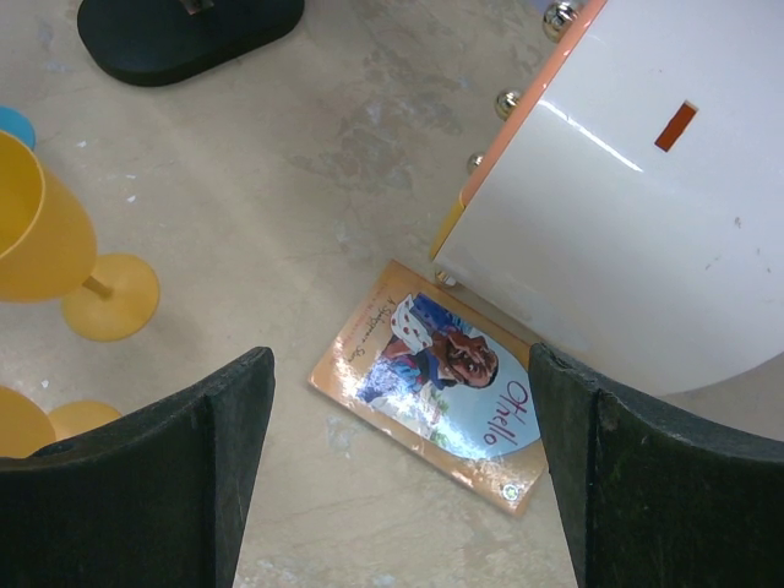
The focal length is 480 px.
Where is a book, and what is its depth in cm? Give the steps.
Pixel: (418, 364)
Edges: (411, 451), (494, 325)
Size in pixels = sqrt((494 - 411)^2 + (451 - 325)^2) = 151 px
Physical size: about 12.8 cm
Distance = focal length * physical size / size in pixels = 480 * 12.8 / 151 = 40.7 cm
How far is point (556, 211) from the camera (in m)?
0.234
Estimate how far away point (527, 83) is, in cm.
50.9
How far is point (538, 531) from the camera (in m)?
0.381
